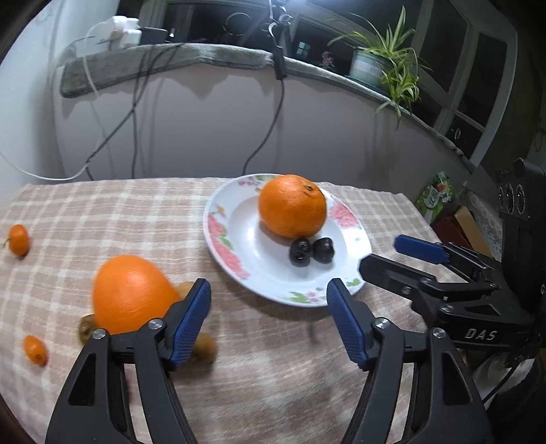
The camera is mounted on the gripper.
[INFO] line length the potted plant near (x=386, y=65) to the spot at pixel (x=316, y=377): 63.4cm
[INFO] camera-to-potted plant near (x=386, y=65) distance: 35.4cm
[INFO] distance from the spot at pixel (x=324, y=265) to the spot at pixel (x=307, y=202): 7.0cm
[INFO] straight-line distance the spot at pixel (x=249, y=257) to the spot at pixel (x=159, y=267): 8.7cm
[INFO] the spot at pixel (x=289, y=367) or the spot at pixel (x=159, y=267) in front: The spot at pixel (x=289, y=367)
